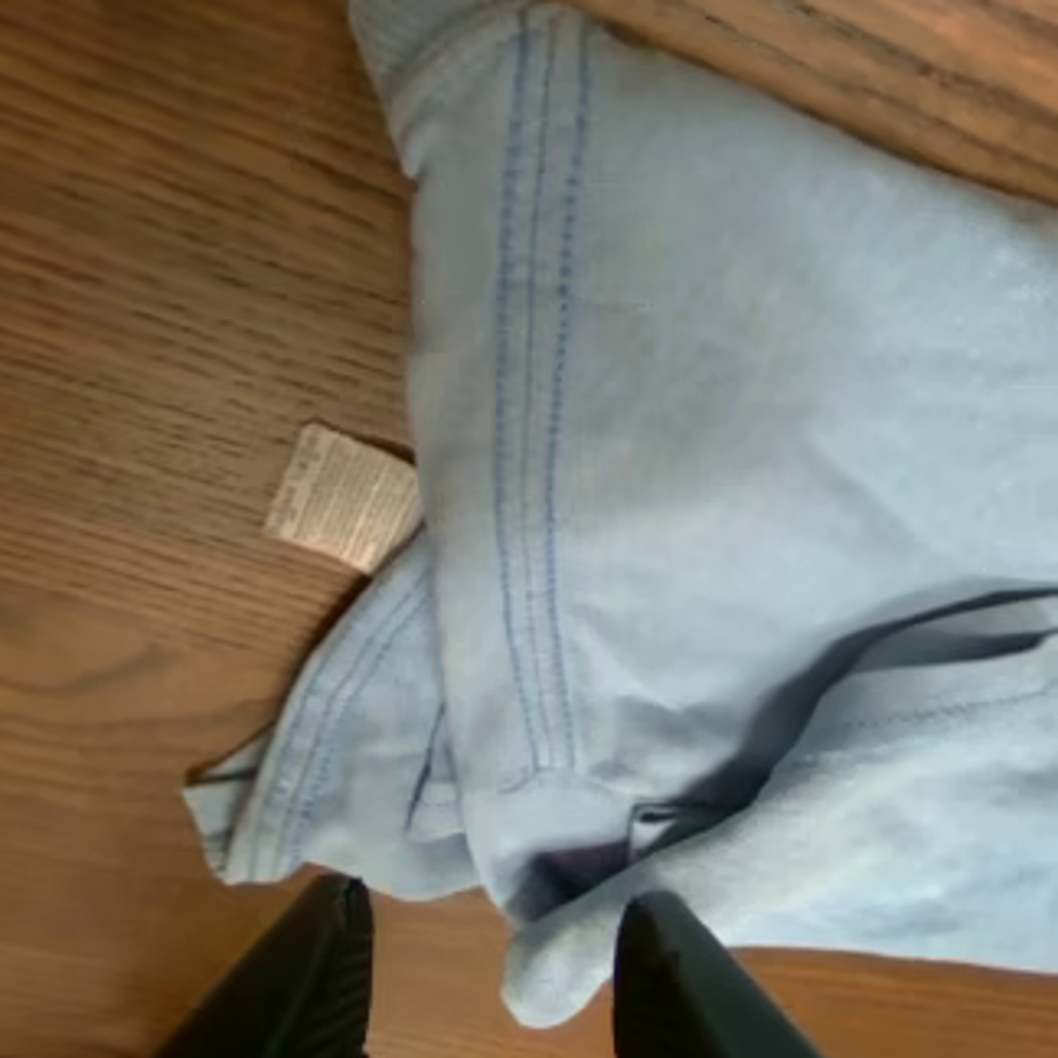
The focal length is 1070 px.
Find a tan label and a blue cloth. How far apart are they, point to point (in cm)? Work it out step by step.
Tan label: at (347, 507), depth ≈ 19.8 cm
Blue cloth: at (948, 618), depth ≈ 20.0 cm
Gap across the image ≈ 11.5 cm
Depth gap = 20.0 - 19.8 = 0.2 cm
Distance = sqrt(gap across the image^2 + depth gap^2) = sqrt(11.5^2 + 0.2^2) = 11.5 cm
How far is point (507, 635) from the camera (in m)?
0.20
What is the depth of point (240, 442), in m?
0.19
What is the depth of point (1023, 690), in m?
0.20
